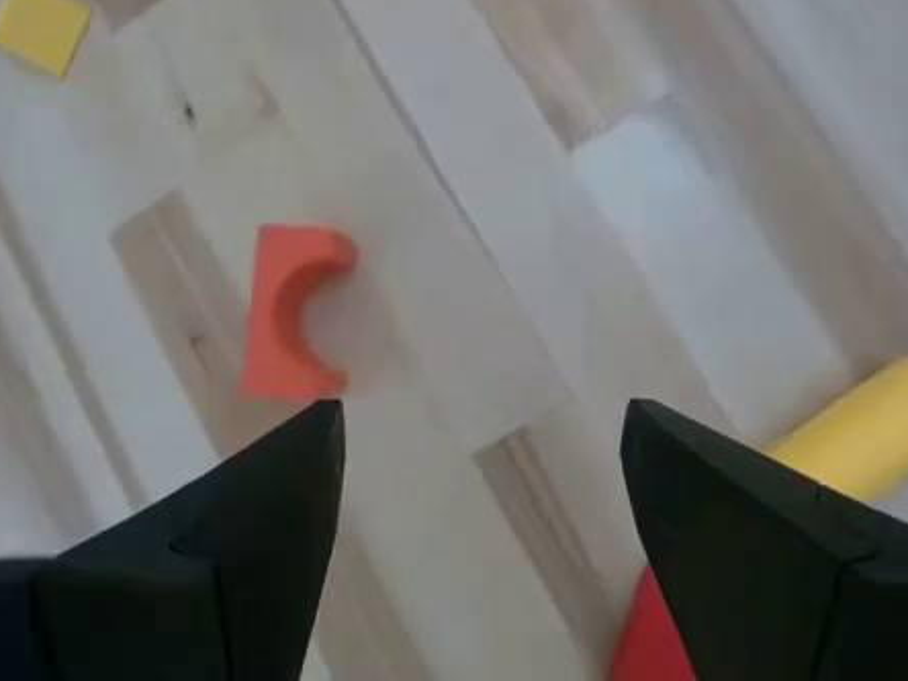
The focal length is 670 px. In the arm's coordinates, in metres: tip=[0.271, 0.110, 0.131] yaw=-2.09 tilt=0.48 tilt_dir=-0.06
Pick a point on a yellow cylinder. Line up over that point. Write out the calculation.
Yellow cylinder: pixel (878, 430)
Where the gripper would land: (542, 392)
Gap right in the image ≈ 0.105 m
Gap up in the image ≈ -0.010 m
Image right, in the arm's axes = (cos(yaw), sin(yaw)) = (cos(-2.09), sin(-2.09)) = (-0.496, -0.868)
Image up, in the arm's axes = (-sin(yaw), cos(yaw)) = (0.868, -0.496)
Move = gap right × image right + gap up × image up = 0.105 × (-0.496, -0.868) + (-0.010) × (0.868, -0.496) = (-0.061, -0.086) m
New position = tip + move = (0.271, 0.110) + (-0.061, -0.086) = (0.210, 0.024) m
Distance to move = √((-0.061)² + (-0.086)²) = 0.105 m
Already lined up (within 0.02 m)? 0.105 ≥ 0.02, so no
